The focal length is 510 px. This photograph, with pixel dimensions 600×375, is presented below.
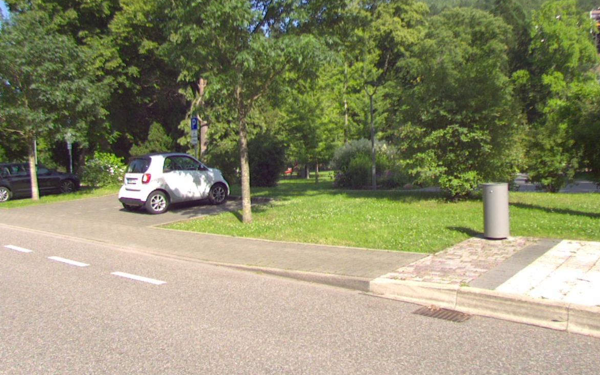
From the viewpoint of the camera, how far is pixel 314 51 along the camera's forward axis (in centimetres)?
850

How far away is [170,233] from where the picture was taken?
33.3 ft

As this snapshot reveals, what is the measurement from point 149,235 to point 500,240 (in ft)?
20.9

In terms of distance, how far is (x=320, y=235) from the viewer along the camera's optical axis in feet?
28.2

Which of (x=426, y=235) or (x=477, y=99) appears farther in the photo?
(x=477, y=99)

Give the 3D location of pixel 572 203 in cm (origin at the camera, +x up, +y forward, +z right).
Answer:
(-32, 1065, 562)

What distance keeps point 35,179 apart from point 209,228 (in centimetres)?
1132

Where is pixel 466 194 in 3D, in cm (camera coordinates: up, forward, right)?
(-14, 1207, 391)

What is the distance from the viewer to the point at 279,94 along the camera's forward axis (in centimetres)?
1006

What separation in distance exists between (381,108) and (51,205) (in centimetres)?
1785

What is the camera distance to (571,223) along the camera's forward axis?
322 inches

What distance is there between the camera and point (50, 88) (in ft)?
55.2

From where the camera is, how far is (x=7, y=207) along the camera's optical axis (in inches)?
680

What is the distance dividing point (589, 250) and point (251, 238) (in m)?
5.16

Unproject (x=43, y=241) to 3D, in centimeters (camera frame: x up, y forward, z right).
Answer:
(-104, 1010, -510)

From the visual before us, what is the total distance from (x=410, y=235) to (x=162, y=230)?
532 centimetres

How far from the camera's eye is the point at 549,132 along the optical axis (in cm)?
1331

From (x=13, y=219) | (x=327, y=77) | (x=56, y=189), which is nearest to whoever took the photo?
(x=13, y=219)

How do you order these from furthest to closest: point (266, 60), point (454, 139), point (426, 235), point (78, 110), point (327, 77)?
point (327, 77) → point (78, 110) → point (454, 139) → point (266, 60) → point (426, 235)

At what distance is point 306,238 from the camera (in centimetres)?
860

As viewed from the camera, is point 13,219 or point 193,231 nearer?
point 193,231

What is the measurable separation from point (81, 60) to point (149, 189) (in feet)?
29.6

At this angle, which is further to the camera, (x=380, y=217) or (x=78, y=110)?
(x=78, y=110)
